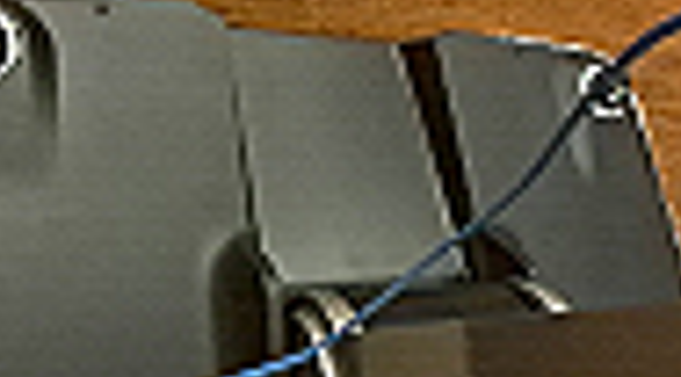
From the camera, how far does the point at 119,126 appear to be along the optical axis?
44.4 centimetres

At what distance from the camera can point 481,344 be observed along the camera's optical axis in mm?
292

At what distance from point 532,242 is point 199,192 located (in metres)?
0.30

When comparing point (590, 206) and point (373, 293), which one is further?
point (590, 206)

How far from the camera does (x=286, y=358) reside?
381 millimetres

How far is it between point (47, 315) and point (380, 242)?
25.2cm

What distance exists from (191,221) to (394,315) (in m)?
0.15

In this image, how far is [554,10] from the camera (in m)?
1.02

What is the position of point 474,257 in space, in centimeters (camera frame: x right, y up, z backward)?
(11.6, -6.0, -56.9)

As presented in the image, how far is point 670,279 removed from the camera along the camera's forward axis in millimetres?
631

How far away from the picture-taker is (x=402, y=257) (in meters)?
0.53

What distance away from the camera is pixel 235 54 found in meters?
0.54

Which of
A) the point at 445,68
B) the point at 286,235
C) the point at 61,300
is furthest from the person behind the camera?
the point at 445,68

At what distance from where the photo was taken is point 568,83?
659mm

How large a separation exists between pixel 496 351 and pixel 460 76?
1.207 ft

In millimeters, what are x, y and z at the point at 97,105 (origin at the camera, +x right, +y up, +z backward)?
(-163, 55, -443)

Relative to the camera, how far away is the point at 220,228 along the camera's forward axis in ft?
1.46

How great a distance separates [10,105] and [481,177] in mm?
370

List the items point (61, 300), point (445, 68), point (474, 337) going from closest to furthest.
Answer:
1. point (474, 337)
2. point (61, 300)
3. point (445, 68)

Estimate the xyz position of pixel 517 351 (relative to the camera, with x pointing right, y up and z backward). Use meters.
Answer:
(0.074, -0.069, -0.273)

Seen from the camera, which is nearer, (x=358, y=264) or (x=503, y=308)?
(x=503, y=308)

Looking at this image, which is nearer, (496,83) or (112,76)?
(112,76)

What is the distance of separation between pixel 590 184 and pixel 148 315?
0.42 metres
